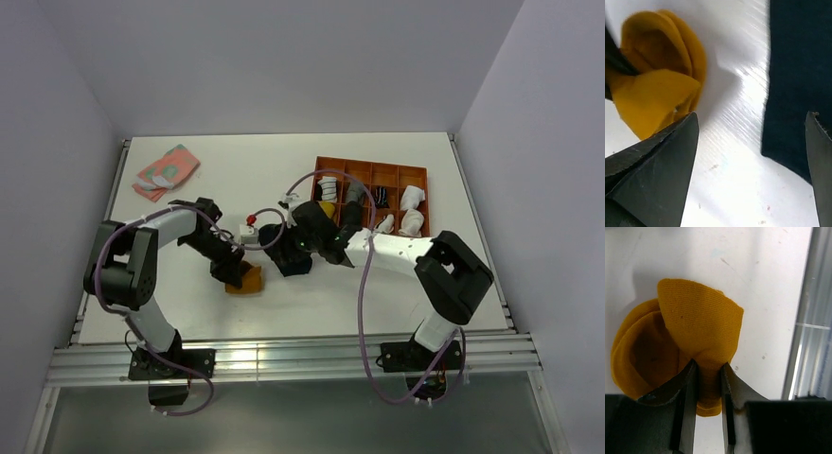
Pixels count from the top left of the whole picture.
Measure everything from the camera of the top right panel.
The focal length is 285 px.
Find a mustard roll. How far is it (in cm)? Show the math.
Location: (654, 77)
Edges: (612, 100), (697, 37)
Size in pixels = √((697 - 612)² + (100 - 37)²) = 106 px
True size ≈ 7.8 cm
Distance from the camera = focal length · true size / size in pixels = 285 · 7.8 / 106 = 21.0 cm
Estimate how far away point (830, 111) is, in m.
0.19
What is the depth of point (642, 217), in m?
0.08
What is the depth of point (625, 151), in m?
0.10
